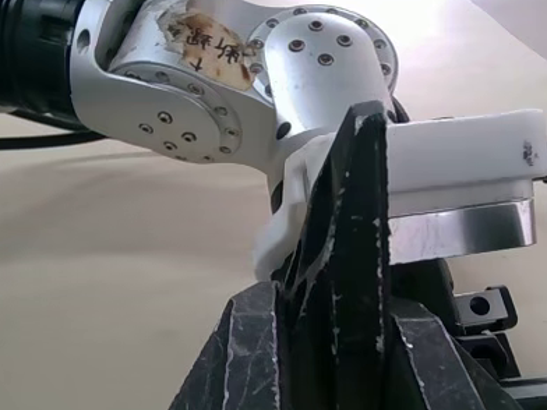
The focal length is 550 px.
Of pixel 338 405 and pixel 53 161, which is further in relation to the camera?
pixel 53 161

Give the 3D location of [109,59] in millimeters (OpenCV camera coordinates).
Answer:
(-61, -53, 207)

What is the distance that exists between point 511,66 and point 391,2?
0.478 ft

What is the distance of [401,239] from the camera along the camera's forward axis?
0.107 metres

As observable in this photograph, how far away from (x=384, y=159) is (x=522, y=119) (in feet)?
0.167

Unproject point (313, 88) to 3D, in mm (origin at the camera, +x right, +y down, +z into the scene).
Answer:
(13, -38, 185)

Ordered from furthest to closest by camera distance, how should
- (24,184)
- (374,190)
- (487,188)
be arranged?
(24,184)
(487,188)
(374,190)

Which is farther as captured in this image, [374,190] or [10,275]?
[10,275]

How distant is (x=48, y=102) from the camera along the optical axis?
21.9 centimetres

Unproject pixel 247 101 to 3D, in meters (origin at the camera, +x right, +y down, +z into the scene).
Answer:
(-0.009, -0.037, 0.199)

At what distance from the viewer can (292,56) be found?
0.630ft

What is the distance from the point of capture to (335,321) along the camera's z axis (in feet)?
0.229

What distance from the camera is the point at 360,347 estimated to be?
0.070 m

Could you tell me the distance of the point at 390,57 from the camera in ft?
0.658

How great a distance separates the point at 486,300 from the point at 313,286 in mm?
77

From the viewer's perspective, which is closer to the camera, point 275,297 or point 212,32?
point 275,297

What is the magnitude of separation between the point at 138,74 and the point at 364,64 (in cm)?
8.0

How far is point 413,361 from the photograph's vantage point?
6.5cm

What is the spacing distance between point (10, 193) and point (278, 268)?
193mm

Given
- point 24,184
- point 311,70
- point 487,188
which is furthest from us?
point 24,184

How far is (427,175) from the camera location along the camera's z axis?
106 millimetres

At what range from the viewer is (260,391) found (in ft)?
0.199

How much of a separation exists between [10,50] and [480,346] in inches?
7.50
